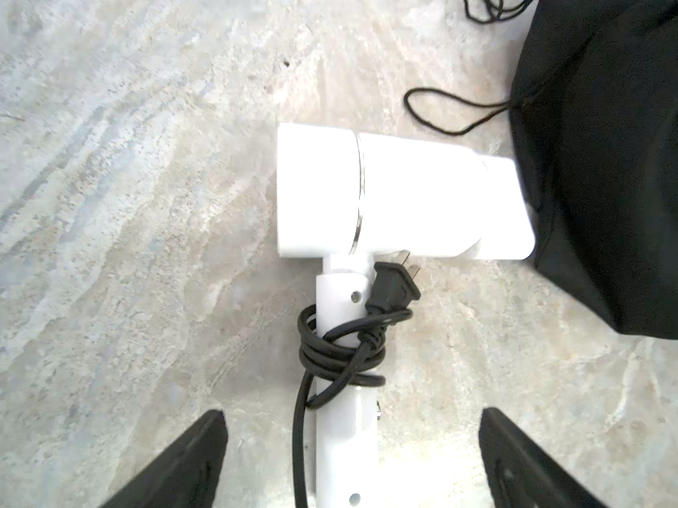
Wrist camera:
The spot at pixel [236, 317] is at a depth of seventeen centimetres.
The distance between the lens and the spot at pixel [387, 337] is nineteen centimetres.
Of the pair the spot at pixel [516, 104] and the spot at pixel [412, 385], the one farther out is the spot at pixel [516, 104].
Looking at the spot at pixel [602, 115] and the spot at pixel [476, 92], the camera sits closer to the spot at pixel [602, 115].
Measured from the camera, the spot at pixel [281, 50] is twenty-two centimetres away.
